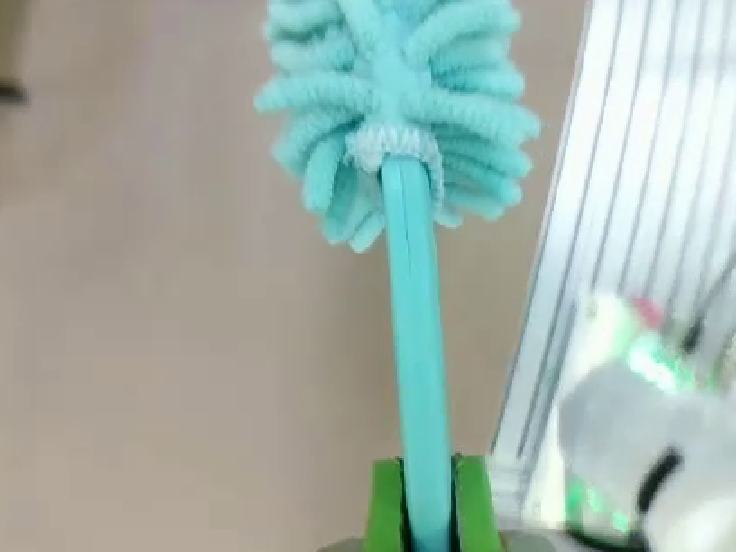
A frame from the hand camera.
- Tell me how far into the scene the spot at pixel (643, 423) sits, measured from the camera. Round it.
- About 0.51 metres
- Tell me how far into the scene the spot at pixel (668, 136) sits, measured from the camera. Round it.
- About 0.59 metres
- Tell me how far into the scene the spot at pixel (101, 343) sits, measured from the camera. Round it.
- About 0.47 metres
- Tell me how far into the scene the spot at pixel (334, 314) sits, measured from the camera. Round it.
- About 0.47 metres
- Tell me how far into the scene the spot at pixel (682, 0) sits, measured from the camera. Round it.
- About 0.57 metres
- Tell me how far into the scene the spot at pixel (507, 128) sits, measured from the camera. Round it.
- About 0.14 metres
